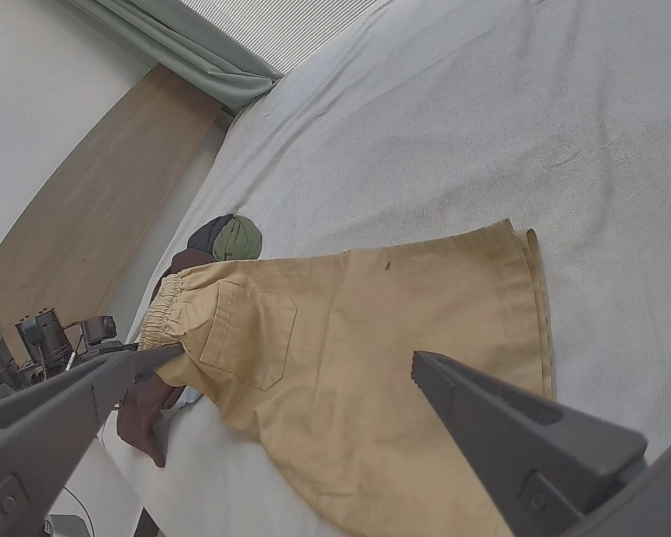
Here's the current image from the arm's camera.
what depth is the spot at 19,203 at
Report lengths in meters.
roughly 0.607 meters

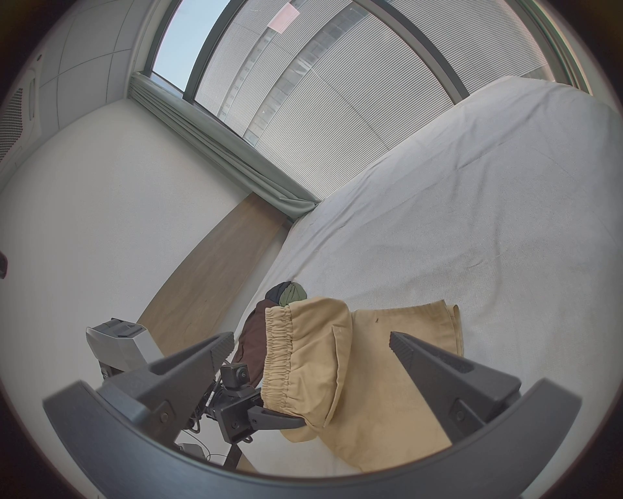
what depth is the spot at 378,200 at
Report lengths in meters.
roughly 0.605 meters

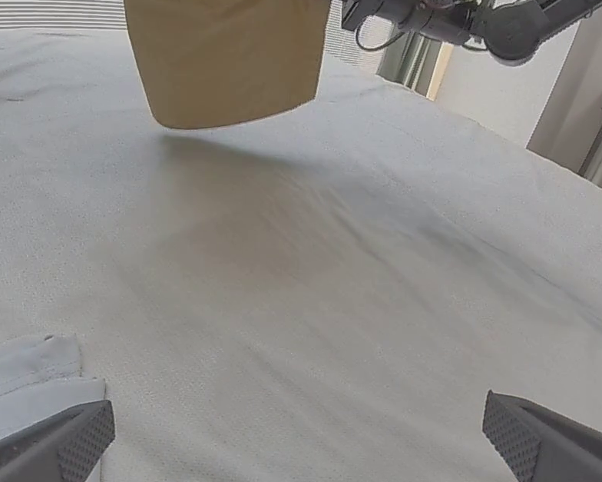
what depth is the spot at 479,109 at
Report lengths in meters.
roughly 1.949 meters

